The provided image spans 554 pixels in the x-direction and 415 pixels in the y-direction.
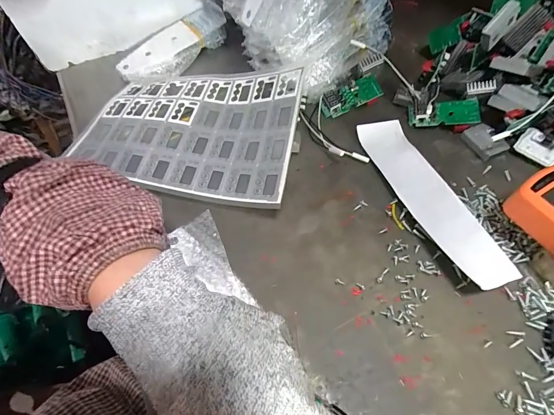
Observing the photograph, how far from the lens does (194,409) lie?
6.39 inches

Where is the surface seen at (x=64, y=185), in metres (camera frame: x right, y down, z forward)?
(-0.155, -0.016, 0.235)

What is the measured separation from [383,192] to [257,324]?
229mm

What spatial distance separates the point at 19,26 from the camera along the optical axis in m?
0.43

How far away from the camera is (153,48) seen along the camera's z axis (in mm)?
481

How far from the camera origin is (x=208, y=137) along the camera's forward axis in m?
0.38

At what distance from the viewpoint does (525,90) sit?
361 millimetres

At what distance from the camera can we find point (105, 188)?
254mm

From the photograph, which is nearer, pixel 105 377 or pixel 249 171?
pixel 249 171

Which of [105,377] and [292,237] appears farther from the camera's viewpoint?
[105,377]

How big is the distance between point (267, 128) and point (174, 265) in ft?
0.70

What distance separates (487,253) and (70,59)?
0.61 meters

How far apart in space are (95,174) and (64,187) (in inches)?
0.90

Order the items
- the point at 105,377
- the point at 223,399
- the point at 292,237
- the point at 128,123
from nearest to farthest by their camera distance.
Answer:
the point at 223,399
the point at 292,237
the point at 128,123
the point at 105,377

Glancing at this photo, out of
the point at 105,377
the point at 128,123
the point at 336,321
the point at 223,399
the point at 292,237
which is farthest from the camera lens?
the point at 105,377

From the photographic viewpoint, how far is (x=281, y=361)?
0.583ft

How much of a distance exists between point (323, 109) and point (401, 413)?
33.9cm

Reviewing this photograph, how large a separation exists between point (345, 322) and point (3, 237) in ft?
0.87

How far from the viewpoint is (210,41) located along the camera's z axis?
49.8 cm

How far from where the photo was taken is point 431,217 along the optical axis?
1.087ft

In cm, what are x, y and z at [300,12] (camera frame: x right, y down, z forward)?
(2.7, -22.2, 36.7)

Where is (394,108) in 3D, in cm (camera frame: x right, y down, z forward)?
(15.5, -13.1, 42.5)

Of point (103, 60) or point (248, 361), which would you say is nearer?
point (248, 361)
